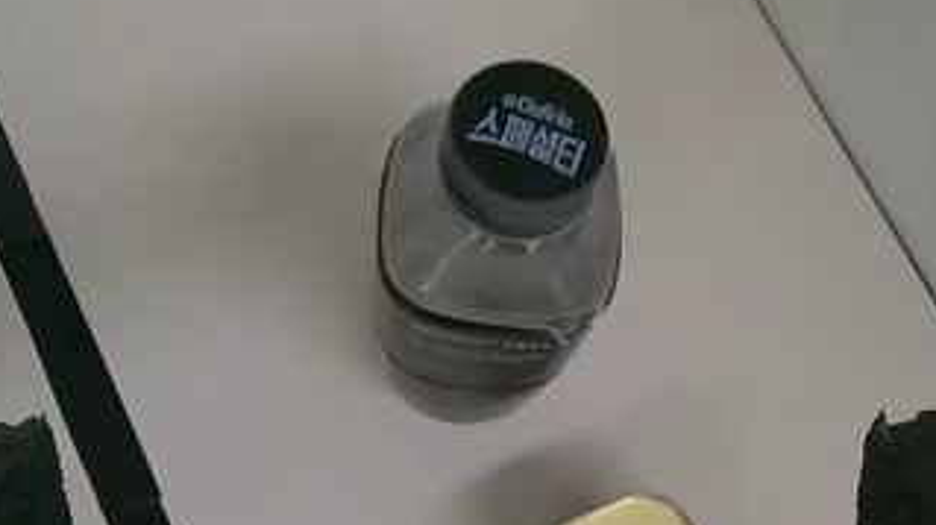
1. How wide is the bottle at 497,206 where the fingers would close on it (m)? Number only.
0.065
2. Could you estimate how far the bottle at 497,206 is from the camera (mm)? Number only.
271
